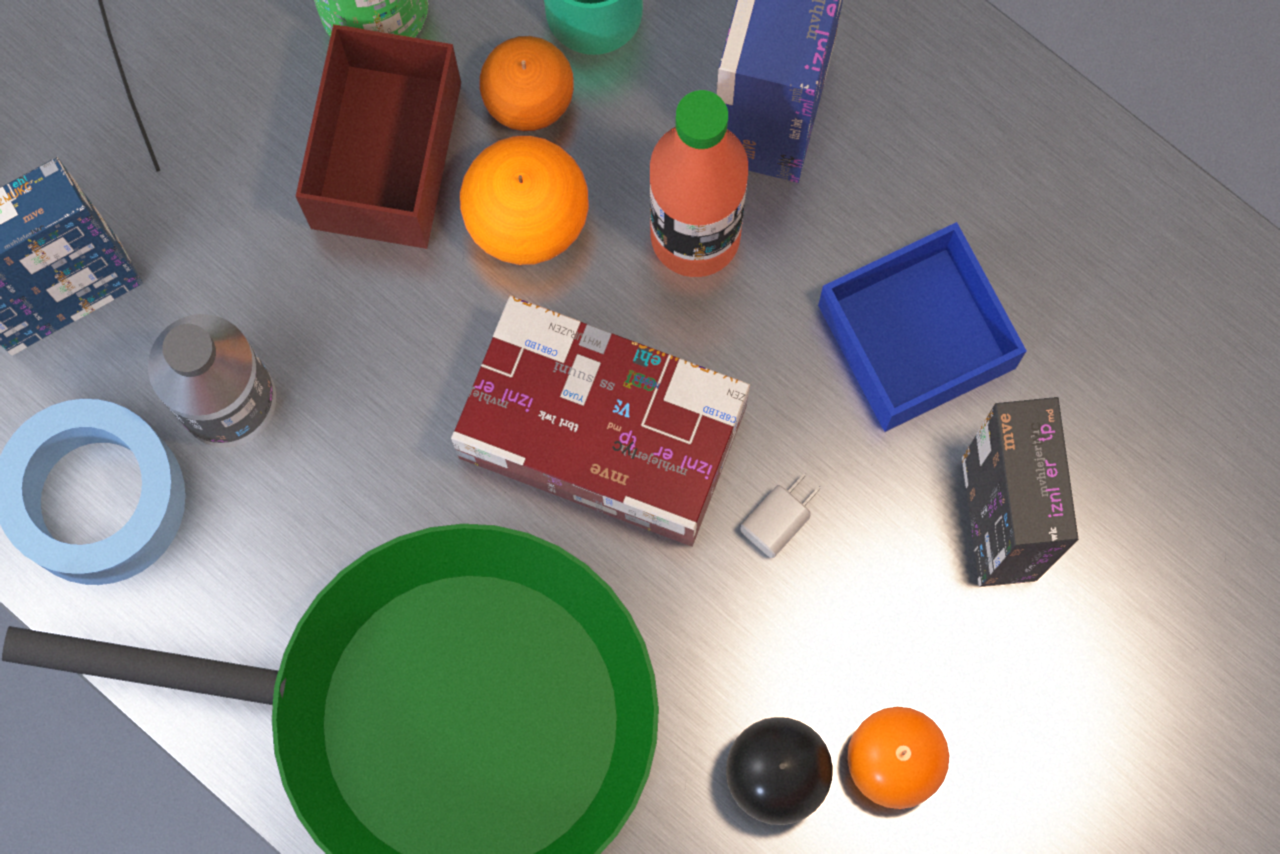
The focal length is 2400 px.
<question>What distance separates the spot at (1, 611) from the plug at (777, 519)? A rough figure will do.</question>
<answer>1.2 meters</answer>
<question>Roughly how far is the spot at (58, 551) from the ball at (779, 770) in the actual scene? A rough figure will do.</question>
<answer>0.5 meters</answer>
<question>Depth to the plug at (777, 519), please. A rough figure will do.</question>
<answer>1.5 meters</answer>
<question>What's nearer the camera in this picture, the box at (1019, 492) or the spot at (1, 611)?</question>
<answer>the box at (1019, 492)</answer>
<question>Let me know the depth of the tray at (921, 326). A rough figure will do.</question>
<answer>1.6 meters</answer>
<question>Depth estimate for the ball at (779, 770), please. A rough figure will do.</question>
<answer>1.5 meters</answer>
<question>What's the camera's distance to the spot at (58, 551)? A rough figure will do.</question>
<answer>1.5 meters</answer>
